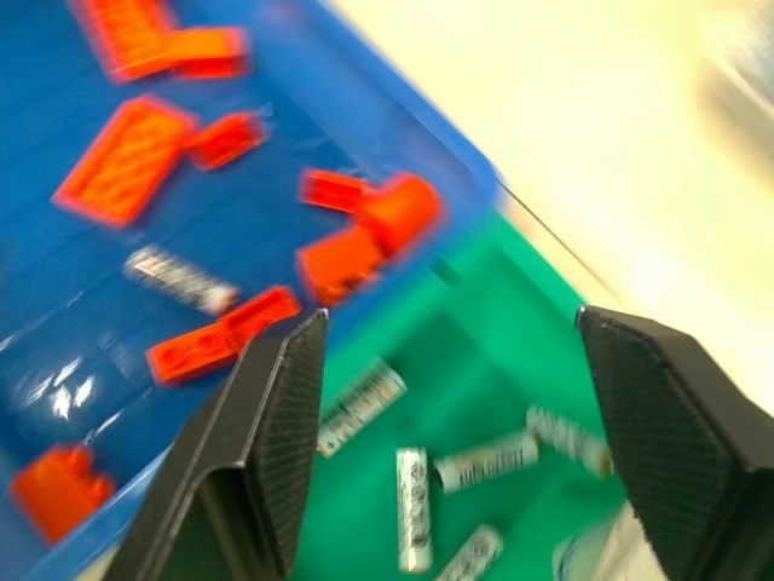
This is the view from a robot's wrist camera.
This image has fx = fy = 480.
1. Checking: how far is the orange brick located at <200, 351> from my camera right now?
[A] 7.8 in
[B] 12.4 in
[A] 7.8 in
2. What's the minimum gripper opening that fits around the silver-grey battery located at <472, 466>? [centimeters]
1.3 cm.
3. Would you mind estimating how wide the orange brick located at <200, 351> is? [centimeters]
1.9 cm.
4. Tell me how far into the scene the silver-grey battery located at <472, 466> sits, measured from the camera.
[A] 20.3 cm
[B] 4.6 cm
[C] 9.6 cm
[A] 20.3 cm
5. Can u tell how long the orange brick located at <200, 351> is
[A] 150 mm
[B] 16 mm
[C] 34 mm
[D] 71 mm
[C] 34 mm
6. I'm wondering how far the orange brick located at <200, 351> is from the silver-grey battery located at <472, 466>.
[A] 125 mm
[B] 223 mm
[A] 125 mm
